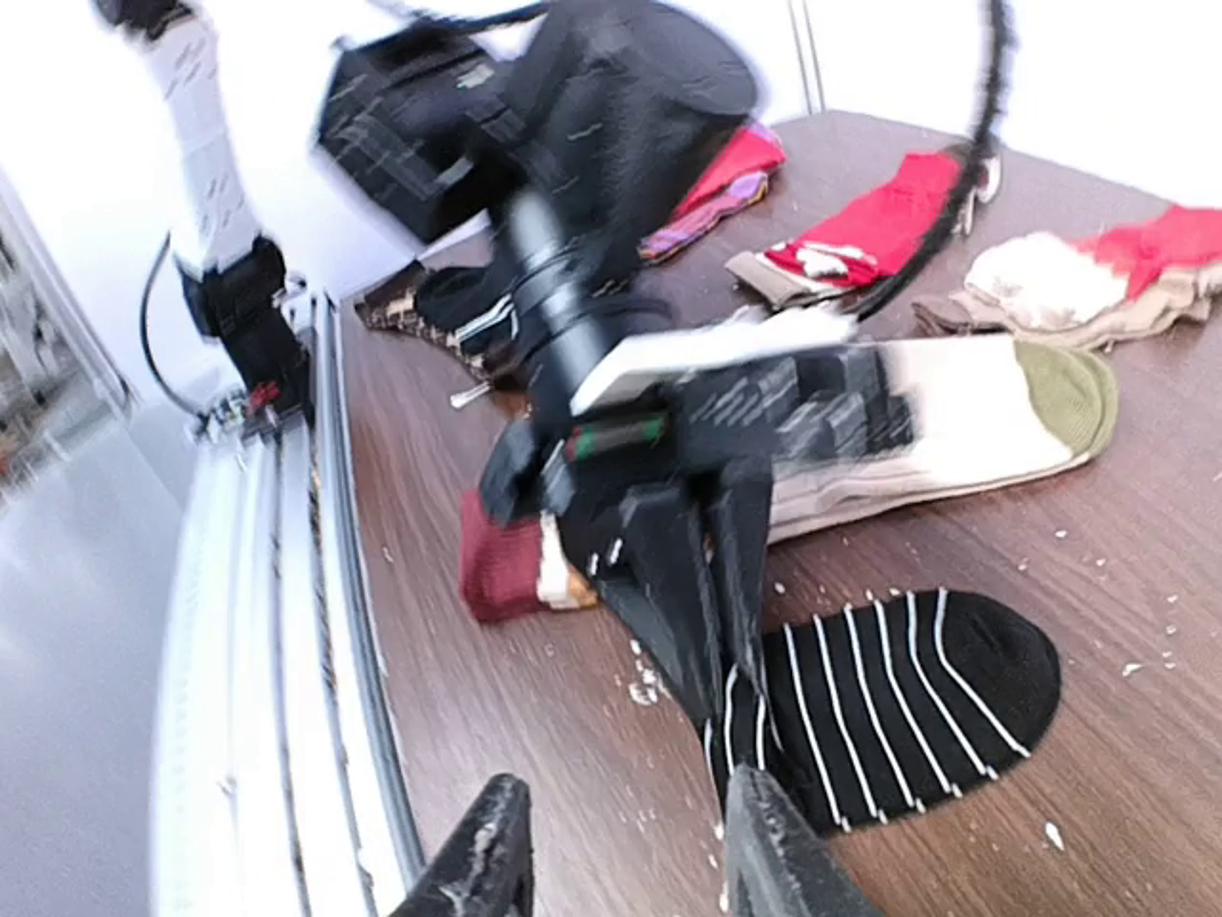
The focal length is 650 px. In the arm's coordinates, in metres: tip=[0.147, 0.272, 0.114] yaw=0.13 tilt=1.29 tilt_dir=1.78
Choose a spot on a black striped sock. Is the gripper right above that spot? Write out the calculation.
Black striped sock: at (905, 698)
Going straight down, the gripper lands at: (728, 907)
Gap right in the picture ≈ 0.067 m
Gap up in the picture ≈ 0.060 m
Picture right, in the arm's axes = (cos(yaw), sin(yaw)) = (cos(0.13), sin(0.13)) = (0.992, 0.130)
Picture up, in the arm's axes = (-sin(yaw), cos(yaw)) = (-0.130, 0.992)
Move = gap right × picture right + gap up × picture up = 0.067 × (0.992, 0.130) + 0.060 × (-0.130, 0.992) = (0.059, 0.068) m
Target = tip + move = (0.147, 0.272) + (0.059, 0.068) = (0.206, 0.340) m
Length of the move = √(0.059² + 0.068²) = 0.090 m
Lined up (within 0.02 m)? 0.090 ≥ 0.02, so no
